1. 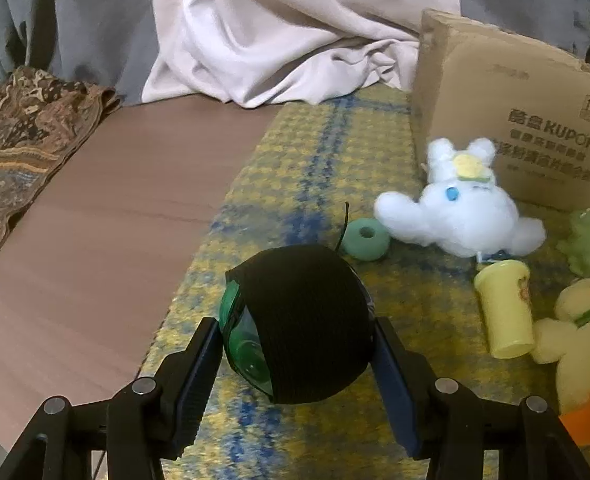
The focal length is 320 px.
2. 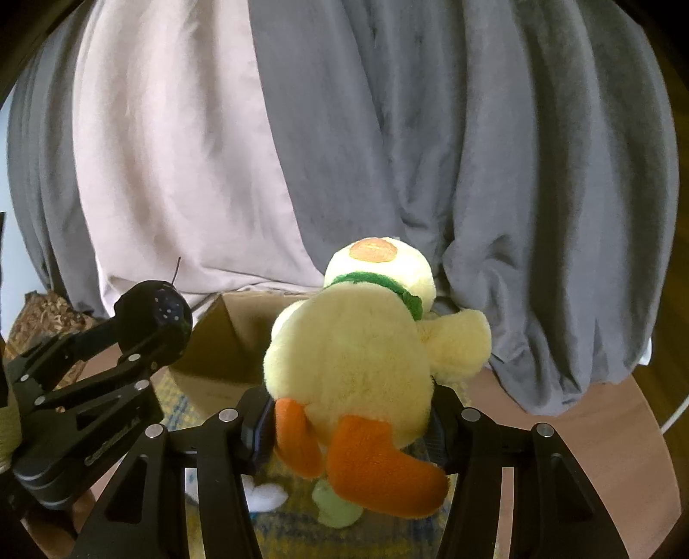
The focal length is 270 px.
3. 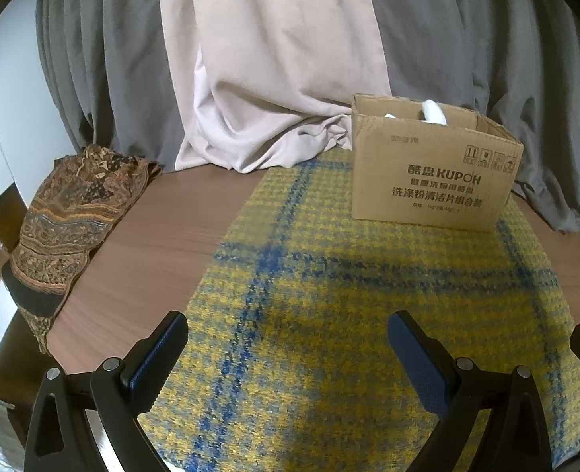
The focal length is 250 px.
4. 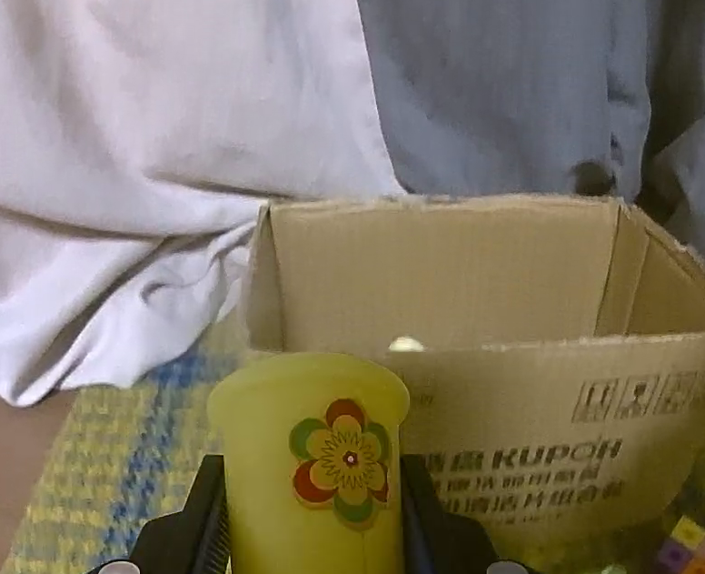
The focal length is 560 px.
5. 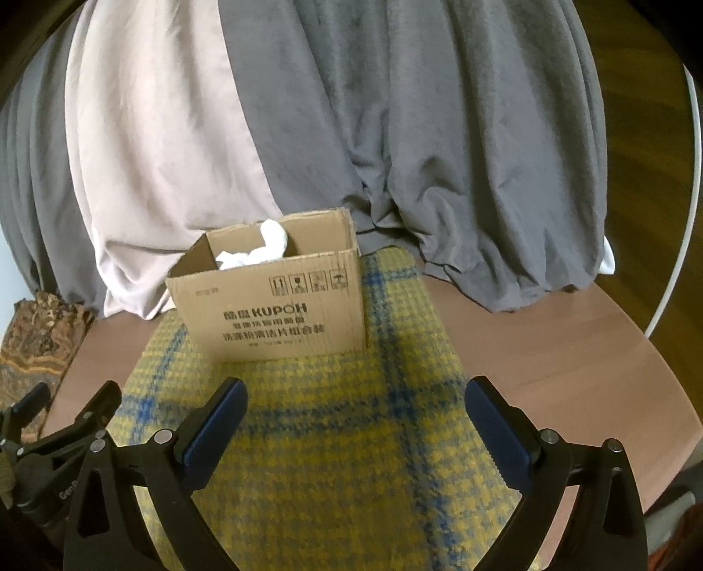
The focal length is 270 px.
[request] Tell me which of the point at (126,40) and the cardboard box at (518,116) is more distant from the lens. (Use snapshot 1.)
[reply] point at (126,40)
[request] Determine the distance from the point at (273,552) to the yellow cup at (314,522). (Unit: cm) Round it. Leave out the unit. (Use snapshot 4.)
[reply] 1
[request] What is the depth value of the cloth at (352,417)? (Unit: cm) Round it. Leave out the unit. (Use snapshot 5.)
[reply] 28
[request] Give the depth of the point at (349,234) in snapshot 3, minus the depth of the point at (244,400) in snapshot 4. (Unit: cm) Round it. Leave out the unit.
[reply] 22
